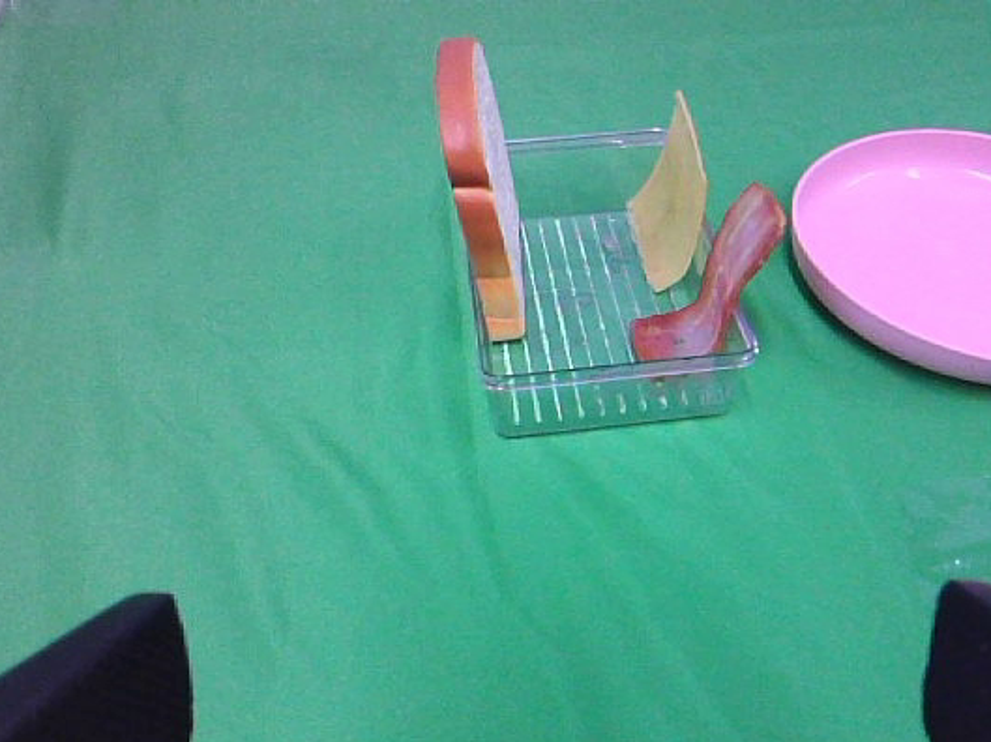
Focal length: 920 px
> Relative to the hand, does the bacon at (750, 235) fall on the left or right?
Right.
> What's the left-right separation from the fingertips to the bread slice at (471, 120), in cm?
Left 3.3 cm.
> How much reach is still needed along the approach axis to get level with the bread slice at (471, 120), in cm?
~32.8 cm.
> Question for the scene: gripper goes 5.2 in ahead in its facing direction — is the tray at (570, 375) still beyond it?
Yes.
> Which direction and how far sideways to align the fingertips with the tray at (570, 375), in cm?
Right 1.1 cm.
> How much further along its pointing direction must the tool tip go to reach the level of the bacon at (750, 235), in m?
~0.347 m.
